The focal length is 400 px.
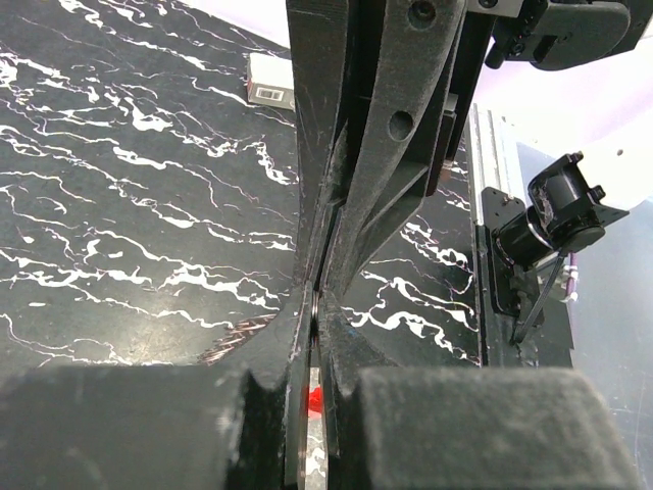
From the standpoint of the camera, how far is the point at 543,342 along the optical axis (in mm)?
465

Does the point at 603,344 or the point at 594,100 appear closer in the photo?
the point at 603,344

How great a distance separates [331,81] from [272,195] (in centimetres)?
30.8

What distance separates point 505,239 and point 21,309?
505mm

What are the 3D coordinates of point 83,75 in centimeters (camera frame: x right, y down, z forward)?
(-25.7, -18.8, 43.2)

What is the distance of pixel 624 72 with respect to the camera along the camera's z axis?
59.3cm

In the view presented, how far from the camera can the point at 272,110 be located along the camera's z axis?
0.51 meters

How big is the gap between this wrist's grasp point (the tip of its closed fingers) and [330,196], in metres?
0.04

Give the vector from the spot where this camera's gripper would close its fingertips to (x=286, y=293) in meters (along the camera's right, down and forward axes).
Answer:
(-0.030, 0.025, 0.236)

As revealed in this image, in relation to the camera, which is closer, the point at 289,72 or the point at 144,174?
the point at 144,174

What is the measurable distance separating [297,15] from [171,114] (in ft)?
1.19

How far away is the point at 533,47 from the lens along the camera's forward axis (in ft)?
0.67

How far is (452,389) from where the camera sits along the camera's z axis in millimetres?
33

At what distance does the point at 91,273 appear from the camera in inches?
13.08

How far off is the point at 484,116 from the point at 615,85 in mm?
191

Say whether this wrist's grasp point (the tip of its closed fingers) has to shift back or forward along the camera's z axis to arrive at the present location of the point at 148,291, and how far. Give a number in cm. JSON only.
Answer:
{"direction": "forward", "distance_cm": 19.2}

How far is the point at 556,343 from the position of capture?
0.47m

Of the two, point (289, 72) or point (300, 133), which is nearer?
point (300, 133)

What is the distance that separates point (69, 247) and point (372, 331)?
28.4cm

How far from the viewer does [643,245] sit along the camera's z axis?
64.9 cm

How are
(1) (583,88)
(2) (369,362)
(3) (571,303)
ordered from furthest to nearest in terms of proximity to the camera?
(1) (583,88), (3) (571,303), (2) (369,362)

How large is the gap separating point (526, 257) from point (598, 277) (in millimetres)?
169

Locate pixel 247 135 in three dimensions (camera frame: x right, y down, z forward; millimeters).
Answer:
(-84, -132, 470)

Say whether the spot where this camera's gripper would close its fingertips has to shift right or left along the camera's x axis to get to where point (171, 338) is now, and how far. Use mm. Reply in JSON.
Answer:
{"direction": "left", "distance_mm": 120}

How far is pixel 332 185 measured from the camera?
149mm

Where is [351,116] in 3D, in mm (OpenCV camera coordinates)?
(12, -50, 153)

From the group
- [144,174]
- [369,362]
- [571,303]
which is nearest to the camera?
[369,362]
